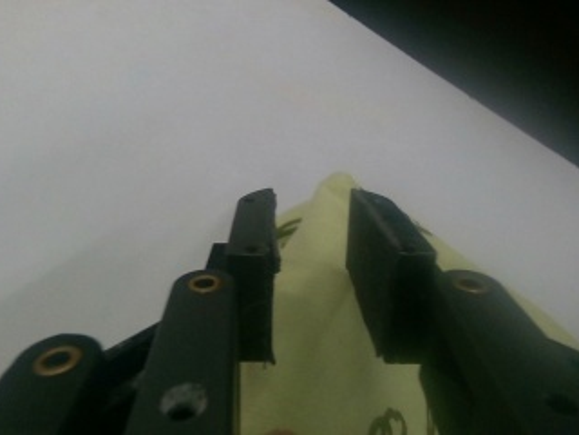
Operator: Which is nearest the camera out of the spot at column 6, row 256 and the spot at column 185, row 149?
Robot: spot at column 6, row 256
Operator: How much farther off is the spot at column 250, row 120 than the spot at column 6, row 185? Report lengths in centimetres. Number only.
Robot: 7.0
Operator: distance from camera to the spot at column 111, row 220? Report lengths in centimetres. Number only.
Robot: 15.8
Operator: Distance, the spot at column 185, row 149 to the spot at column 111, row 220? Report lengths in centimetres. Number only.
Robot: 5.4
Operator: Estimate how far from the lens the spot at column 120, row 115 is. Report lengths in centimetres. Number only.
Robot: 19.2
